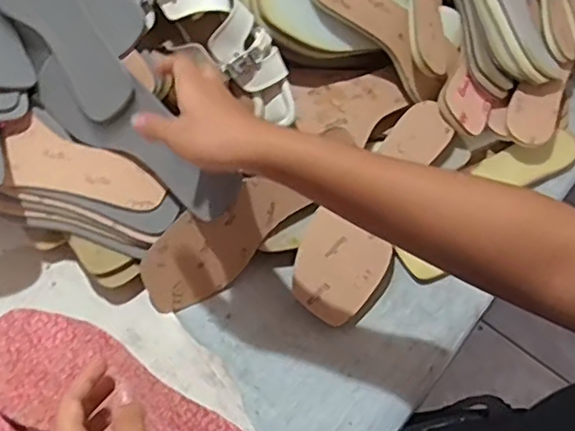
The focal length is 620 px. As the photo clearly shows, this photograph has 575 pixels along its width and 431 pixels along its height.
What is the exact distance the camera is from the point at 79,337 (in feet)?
1.72

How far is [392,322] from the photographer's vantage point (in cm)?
60.6

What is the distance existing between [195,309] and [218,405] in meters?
0.09

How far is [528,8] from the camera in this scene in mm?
709

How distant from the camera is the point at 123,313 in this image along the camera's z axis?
0.61 m

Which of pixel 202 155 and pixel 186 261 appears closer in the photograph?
pixel 202 155

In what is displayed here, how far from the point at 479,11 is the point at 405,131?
0.574 feet

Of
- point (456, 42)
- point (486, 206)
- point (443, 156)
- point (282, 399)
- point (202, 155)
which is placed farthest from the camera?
point (456, 42)

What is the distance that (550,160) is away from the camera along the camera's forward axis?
67.3cm

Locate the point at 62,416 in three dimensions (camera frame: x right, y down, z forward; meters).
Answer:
(-0.131, 0.116, 0.369)

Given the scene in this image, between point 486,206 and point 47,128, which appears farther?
point 47,128

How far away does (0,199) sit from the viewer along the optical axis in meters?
0.59

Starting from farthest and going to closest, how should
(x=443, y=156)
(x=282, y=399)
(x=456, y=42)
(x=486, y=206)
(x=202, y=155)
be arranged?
(x=456, y=42) > (x=443, y=156) > (x=282, y=399) > (x=202, y=155) > (x=486, y=206)

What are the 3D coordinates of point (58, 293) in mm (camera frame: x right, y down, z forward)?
(-225, 76, 619)

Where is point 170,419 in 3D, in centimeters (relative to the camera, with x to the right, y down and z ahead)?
(-9.0, 15.8, 49.3)

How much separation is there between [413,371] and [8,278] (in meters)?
0.41

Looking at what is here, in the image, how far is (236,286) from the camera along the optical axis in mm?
616

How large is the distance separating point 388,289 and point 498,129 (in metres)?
0.21

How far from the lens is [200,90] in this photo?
44.7cm

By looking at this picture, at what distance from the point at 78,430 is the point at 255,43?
36.0cm

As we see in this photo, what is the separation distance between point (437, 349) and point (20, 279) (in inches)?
16.21

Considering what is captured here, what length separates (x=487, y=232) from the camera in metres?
0.38

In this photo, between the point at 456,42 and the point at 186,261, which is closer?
the point at 186,261
